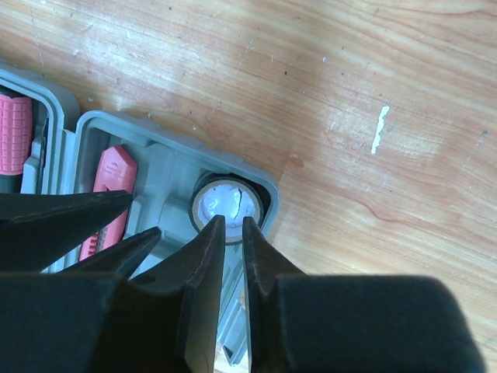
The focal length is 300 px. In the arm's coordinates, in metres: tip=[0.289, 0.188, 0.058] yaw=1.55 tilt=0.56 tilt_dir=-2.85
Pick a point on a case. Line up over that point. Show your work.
Case: pixel (70, 141)
Going straight down, the gripper lands at: (243, 204)
Error right in the image ≈ -0.103 m
Error up in the image ≈ 0.033 m
Image right, in the arm's axes = (cos(yaw), sin(yaw)) = (cos(1.55), sin(1.55)) = (0.021, 1.000)
Image up, in the arm's axes = (-sin(yaw), cos(yaw)) = (-1.000, 0.021)
Move = error right × image right + error up × image up = -0.103 × (0.021, 1.000) + 0.033 × (-1.000, 0.021) = (-0.035, -0.102) m
Goal = tip + move = (0.289, 0.188) + (-0.035, -0.102) = (0.254, 0.086) m
Distance to move = √((-0.035)² + (-0.102)²) = 0.108 m
Lined up to begin with (within 0.02 m)? 0.108 ≥ 0.02, so no
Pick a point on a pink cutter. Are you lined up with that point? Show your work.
Pink cutter: pixel (116, 172)
Going straight down, the gripper lands at: (243, 204)
Error right in the image ≈ -0.079 m
Error up in the image ≈ 0.013 m
Image right, in the arm's axes = (cos(yaw), sin(yaw)) = (cos(1.55), sin(1.55)) = (0.021, 1.000)
Image up, in the arm's axes = (-sin(yaw), cos(yaw)) = (-1.000, 0.021)
Move = error right × image right + error up × image up = -0.079 × (0.021, 1.000) + 0.013 × (-1.000, 0.021) = (-0.015, -0.079) m
Goal = tip + move = (0.289, 0.188) + (-0.015, -0.079) = (0.274, 0.109) m
Distance to move = √((-0.015)² + (-0.079)²) = 0.080 m
Lined up (within 0.02 m)? 0.080 ≥ 0.02, so no
